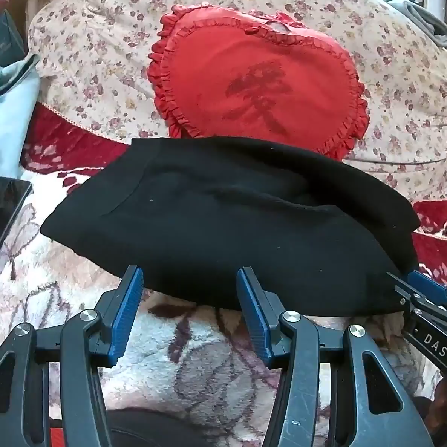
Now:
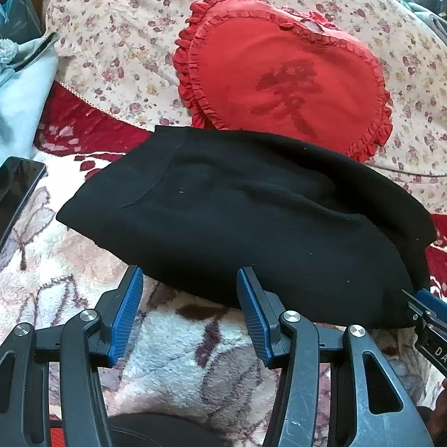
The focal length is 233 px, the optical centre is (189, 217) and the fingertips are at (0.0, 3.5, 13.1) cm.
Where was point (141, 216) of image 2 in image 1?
[115, 225]
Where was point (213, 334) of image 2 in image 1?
[184, 331]
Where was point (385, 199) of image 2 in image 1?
[360, 190]
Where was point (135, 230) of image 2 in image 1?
[108, 238]
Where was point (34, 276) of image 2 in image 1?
[23, 284]
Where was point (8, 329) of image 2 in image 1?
[3, 334]
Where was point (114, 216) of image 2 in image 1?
[90, 227]
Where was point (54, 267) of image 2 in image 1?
[40, 275]
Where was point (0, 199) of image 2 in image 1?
out of view
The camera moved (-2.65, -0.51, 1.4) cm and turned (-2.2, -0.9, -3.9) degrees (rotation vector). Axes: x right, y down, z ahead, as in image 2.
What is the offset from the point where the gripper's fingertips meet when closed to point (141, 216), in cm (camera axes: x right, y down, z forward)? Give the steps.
In image 1: (115, 225)
Lens distortion: too large to triangulate
Depth: about 19.8 cm
Right of the camera = (x - centre x) * depth / focal length = (141 - 189) * 19.8 / 233 = -4.1 cm
Down from the camera = (y - centre y) * depth / focal length = (216 - 217) * 19.8 / 233 = -0.1 cm
From the fingertips = (right, down, depth) - fingertips = (-4.1, -0.1, 19.8) - (0.0, 3.5, 13.1) = (-4.1, -3.6, 6.7) cm
Would the fingertips close on that exact spot? no
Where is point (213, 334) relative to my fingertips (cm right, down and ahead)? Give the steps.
In image 1: (184, 331)
Lens distortion: too large to triangulate
Depth: about 16.8 cm
Right of the camera: about 1.8 cm
Down from the camera: about 9.4 cm
From the fingertips = (right, down, depth) - fingertips = (1.8, 9.4, 16.8) - (0.0, 3.5, 13.1) = (1.8, 5.9, 3.7) cm
Would the fingertips close on that exact spot? no
